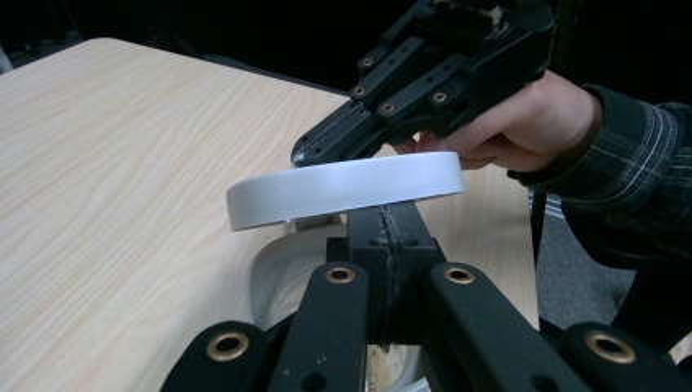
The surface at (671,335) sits 38.9 centimetres from the camera.
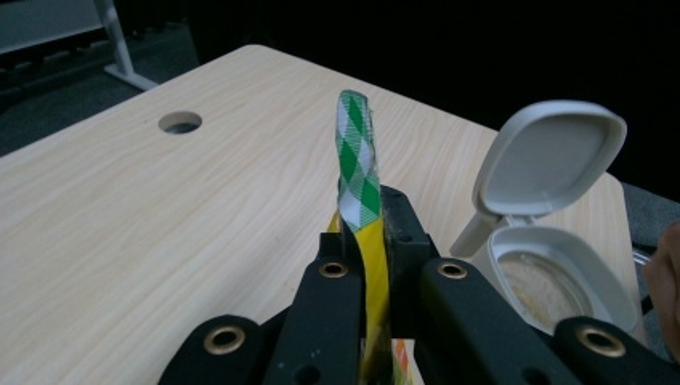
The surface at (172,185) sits 34.9 centimetres from the camera.
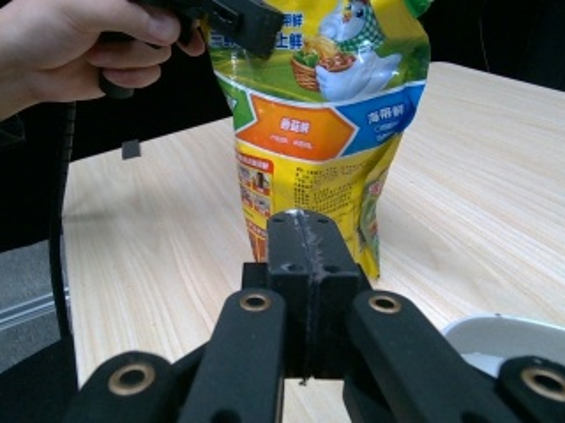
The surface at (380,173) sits 22.4 centimetres from the camera.
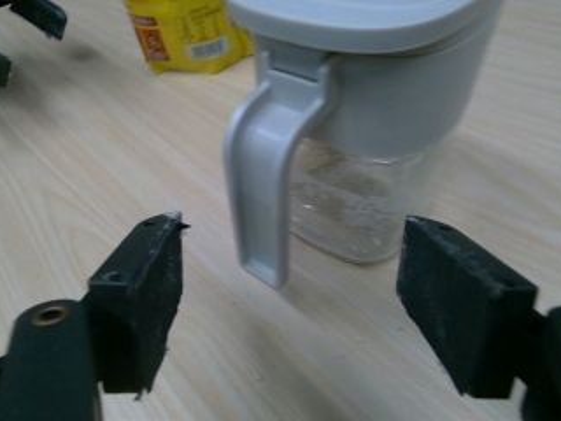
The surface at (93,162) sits 24.1 centimetres from the camera.
